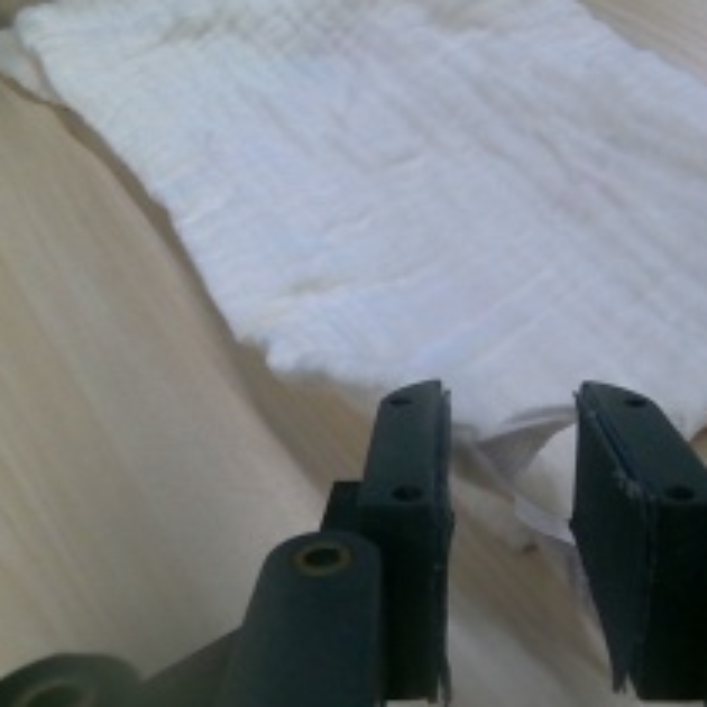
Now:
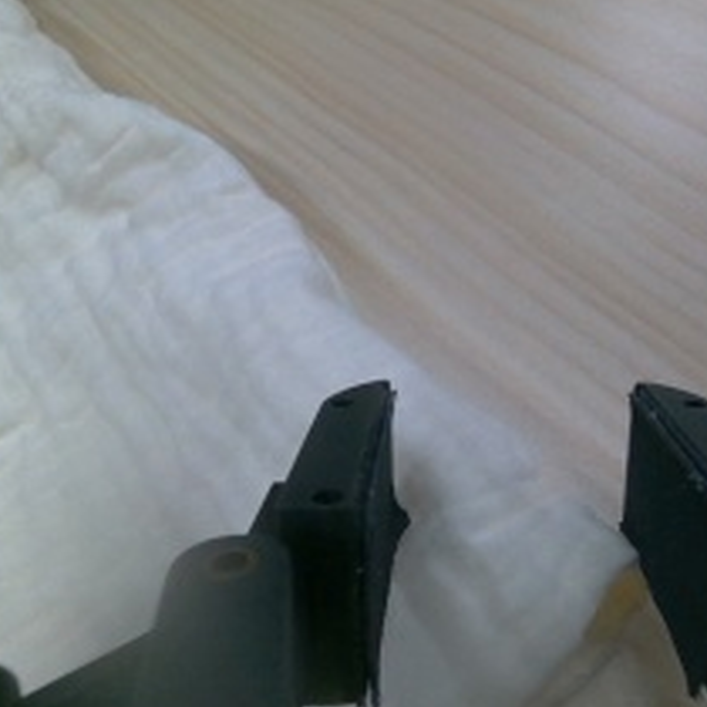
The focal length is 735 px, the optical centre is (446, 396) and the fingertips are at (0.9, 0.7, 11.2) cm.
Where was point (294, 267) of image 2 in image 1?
[642, 51]
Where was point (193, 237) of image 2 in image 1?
[552, 38]
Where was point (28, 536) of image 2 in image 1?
[455, 213]
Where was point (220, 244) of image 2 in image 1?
[576, 42]
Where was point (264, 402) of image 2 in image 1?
[640, 119]
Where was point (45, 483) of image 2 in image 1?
[456, 186]
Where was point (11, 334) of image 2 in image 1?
[401, 101]
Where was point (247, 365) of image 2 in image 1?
[626, 99]
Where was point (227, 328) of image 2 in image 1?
[606, 78]
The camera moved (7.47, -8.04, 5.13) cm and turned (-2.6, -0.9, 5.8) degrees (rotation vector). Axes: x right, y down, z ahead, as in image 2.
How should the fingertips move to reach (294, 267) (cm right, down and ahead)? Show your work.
In image 1: (642, 51)
Lens distortion: small
With the camera's turn undone = (642, 51) rotated by (2.6, 0.9, -5.8) degrees = (621, -11)
Disparity in x = 621 - 294 = 327 px
Pixels from centre = 621 - 446 = 175 px
Depth = (focal length * move right - pixels from centre * move ahead) / disparity = (735 * 7.47 - 175 * 5.13) / 327 = (5490.45 - 897.75) / 327 = 4592.7 / 327 = 14.0 cm
Right of the camera = (x - centre x) * depth / focal length = (294 - 446) * 14.0 / 735 = -2.9 cm
Down from the camera = (y - centre y) * depth / focal length = (267 - 396) * 14.0 / 735 = -2.5 cm
From the fingertips = (right, down, depth) - fingertips = (-2.9, -2.5, 14.0) - (0.9, 0.7, 11.2) = (-3.8, -3.2, 2.8) cm
Between the fingers? no
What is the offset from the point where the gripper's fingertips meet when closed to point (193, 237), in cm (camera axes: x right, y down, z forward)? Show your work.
In image 1: (552, 38)
Lens distortion: small
With the camera's turn undone = (552, 38) rotated by (2.6, 0.9, -5.8) degrees = (527, -15)
Disparity in x = 527 - 193 = 334 px
Pixels from centre = 527 - 446 = 81 px
Depth = (focal length * move right - pixels from centre * move ahead) / disparity = (735 * 7.47 - 81 * 5.13) / 334 = (5490.45 - 415.53) / 334 = 5074.92 / 334 = 15.2 cm
Right of the camera = (x - centre x) * depth / focal length = (193 - 446) * 15.2 / 735 = -5.2 cm
Down from the camera = (y - centre y) * depth / focal length = (237 - 396) * 15.2 / 735 = -3.3 cm
From the fingertips = (right, down, depth) - fingertips = (-5.2, -3.3, 15.2) - (0.9, 0.7, 11.2) = (-6.1, -4.0, 4.0) cm
Between the fingers? no
